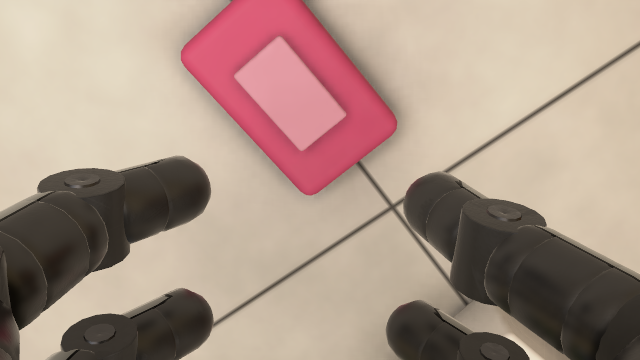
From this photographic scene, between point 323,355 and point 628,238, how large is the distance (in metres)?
0.217

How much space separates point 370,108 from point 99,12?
0.510 ft

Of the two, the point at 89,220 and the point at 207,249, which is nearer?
the point at 89,220

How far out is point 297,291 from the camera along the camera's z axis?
0.354 m

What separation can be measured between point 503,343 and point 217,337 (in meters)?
0.276

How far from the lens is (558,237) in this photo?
9.5cm

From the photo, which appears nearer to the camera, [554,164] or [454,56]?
[454,56]

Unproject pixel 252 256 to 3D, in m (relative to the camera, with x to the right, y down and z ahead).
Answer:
(-0.044, 0.050, 0.343)

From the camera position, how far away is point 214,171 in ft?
1.054

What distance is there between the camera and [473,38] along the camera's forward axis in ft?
0.963

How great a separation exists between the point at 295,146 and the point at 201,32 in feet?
0.253

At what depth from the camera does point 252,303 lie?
35.7cm

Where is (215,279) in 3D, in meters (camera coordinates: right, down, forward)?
(-0.069, 0.066, 0.350)

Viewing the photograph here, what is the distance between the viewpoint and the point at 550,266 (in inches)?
3.50

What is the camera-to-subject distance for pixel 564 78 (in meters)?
0.302

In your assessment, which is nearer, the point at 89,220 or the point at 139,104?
the point at 89,220

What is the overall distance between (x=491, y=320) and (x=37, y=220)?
0.969 ft

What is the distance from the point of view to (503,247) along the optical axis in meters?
0.096

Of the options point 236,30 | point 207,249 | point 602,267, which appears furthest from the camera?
point 207,249

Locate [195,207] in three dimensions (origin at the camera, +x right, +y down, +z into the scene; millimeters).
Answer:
(-28, 6, 120)

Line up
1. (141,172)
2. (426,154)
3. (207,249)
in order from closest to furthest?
1. (141,172)
2. (426,154)
3. (207,249)

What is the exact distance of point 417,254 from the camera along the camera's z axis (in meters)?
0.344

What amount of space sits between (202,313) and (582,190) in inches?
10.83
